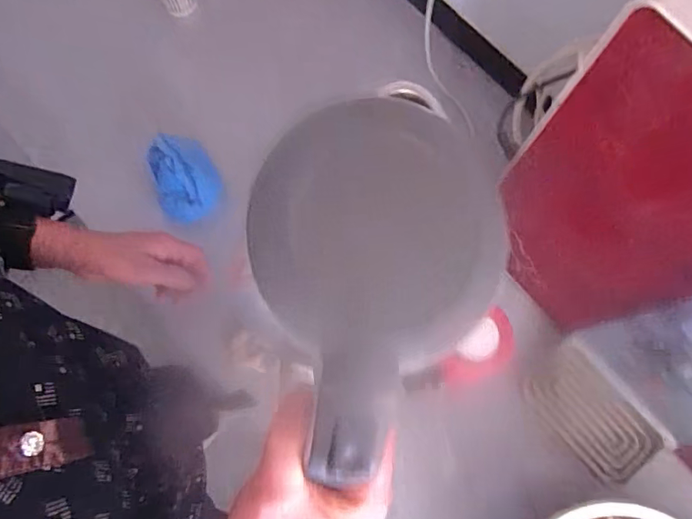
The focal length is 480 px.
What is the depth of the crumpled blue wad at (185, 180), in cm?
64.5
